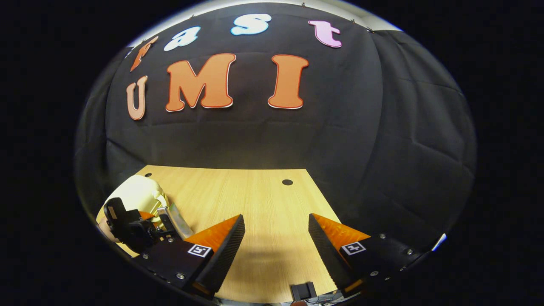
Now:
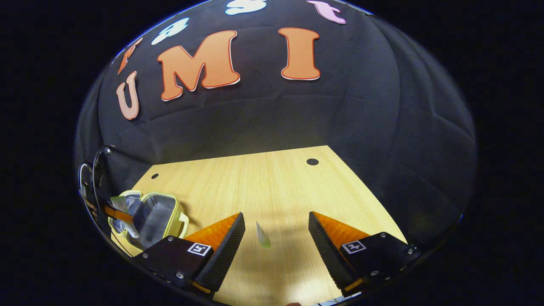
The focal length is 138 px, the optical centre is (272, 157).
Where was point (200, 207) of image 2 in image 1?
[182, 210]
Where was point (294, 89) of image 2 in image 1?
[278, 116]
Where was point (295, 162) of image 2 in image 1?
[272, 181]
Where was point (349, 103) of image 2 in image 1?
[329, 131]
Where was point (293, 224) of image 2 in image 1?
[256, 230]
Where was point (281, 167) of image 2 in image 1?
[258, 183]
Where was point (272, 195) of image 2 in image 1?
[244, 205]
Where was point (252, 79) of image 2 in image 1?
[243, 104]
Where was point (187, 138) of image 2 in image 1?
[181, 147]
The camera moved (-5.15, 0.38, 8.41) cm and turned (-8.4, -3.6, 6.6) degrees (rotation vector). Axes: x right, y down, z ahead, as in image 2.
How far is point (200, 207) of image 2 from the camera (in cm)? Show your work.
In image 1: (182, 210)
Lens distortion: too large to triangulate
Depth by eye ≈ 38.2 cm
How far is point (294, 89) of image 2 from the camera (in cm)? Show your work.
In image 1: (278, 116)
Lens distortion: too large to triangulate
Depth by eye ≈ 46.5 cm
